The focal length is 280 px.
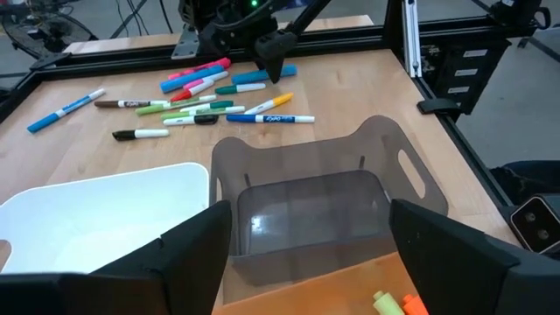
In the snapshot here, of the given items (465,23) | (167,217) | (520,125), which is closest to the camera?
(167,217)

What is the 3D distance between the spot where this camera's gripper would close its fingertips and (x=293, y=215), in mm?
216

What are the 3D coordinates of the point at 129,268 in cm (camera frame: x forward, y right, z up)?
(5.9, -3.2, -2.3)

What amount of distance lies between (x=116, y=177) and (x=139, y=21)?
10.558ft

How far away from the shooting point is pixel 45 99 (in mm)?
530

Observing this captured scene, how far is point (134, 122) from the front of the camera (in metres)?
0.463

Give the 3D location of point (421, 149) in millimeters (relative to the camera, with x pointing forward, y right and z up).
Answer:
(375, 185, 15)

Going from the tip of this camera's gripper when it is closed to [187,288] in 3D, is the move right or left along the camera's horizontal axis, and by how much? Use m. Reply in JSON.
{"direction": "left", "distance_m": 0.034}

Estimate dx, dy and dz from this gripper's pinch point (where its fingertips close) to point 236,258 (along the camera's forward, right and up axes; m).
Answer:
(0.099, -0.044, -0.053)

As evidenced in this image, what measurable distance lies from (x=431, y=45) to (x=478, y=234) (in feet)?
1.986

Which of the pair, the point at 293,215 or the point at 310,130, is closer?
the point at 293,215

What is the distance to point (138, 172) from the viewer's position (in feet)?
0.896

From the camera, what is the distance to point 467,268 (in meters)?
0.067

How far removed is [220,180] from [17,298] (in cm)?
24.4

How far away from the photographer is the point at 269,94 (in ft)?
1.595

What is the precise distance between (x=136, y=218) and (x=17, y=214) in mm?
103

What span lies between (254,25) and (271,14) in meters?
0.032

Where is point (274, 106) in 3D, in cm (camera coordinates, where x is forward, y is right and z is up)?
(46.2, -1.3, 8.8)

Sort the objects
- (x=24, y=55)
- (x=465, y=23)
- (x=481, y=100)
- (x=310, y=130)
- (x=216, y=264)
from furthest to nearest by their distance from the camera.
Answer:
(x=24, y=55) > (x=481, y=100) > (x=465, y=23) > (x=310, y=130) > (x=216, y=264)

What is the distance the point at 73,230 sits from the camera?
308 millimetres

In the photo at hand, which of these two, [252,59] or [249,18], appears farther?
[252,59]

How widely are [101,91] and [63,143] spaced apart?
0.134m

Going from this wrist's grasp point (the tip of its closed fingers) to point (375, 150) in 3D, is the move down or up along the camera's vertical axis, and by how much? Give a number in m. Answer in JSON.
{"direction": "up", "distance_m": 0.031}

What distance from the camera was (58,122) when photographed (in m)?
0.478

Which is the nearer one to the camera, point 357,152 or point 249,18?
point 357,152

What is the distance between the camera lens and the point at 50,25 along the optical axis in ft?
6.680

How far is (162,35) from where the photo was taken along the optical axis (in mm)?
662
